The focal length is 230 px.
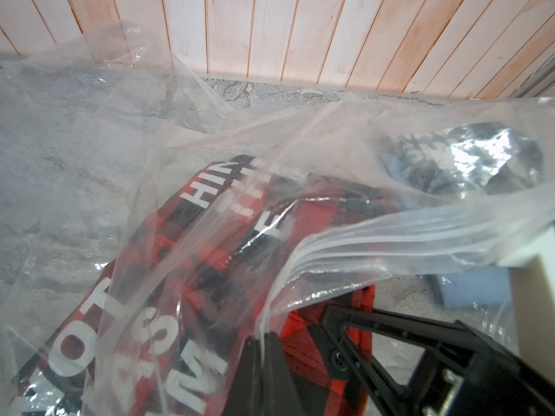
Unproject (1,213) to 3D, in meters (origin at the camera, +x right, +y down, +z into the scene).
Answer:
(-0.315, 0.006, 0.244)

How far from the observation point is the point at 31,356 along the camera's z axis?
19.4 cm

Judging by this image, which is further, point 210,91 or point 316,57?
point 316,57

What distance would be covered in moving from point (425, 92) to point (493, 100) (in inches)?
7.32

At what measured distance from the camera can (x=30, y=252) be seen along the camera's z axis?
0.23 metres

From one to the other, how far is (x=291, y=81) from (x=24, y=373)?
536mm

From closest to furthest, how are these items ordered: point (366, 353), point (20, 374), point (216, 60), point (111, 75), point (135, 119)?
point (366, 353) < point (20, 374) < point (135, 119) < point (111, 75) < point (216, 60)

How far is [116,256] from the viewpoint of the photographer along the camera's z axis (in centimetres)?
23.0

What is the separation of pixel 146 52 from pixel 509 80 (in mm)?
755

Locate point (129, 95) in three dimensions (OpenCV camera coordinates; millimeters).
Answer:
(-236, -167, 358)

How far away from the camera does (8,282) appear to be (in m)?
0.22

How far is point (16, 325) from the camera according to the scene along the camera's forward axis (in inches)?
7.98

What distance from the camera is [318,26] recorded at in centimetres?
40.9

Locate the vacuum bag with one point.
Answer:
(468, 151)

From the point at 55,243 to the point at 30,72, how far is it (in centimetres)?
29.6

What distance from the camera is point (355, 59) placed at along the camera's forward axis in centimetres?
46.2

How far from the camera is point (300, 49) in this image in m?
0.43

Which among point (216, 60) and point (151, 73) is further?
point (216, 60)
